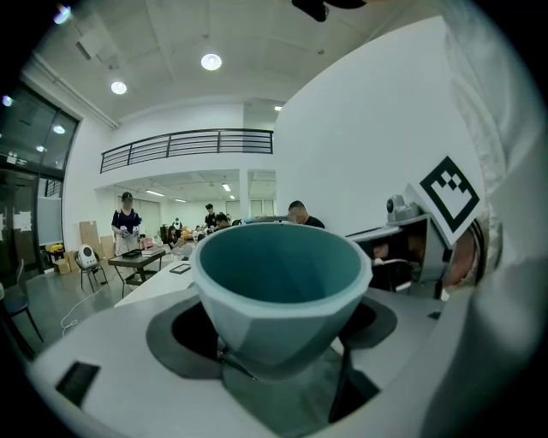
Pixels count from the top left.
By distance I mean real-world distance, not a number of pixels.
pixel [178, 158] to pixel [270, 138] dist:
2.674 metres
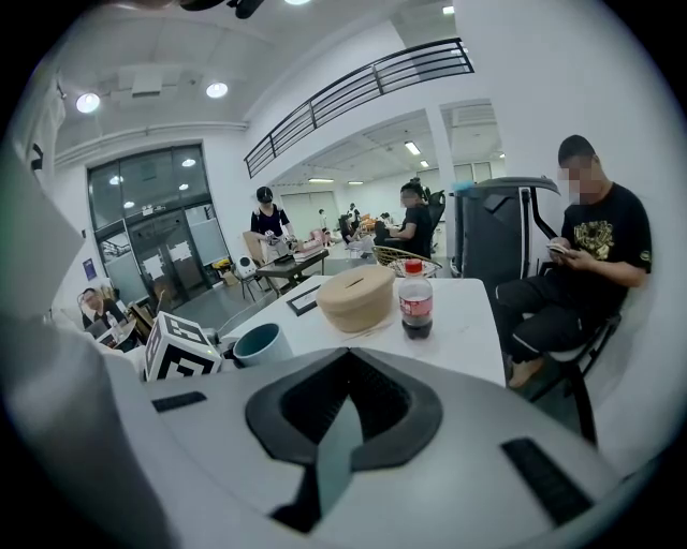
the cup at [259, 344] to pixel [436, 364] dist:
0.312 metres
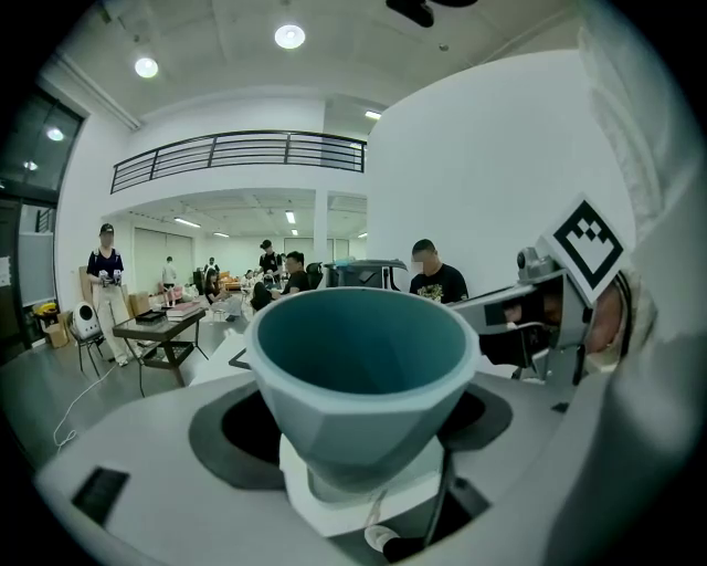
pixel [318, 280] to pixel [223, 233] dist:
4.892 metres
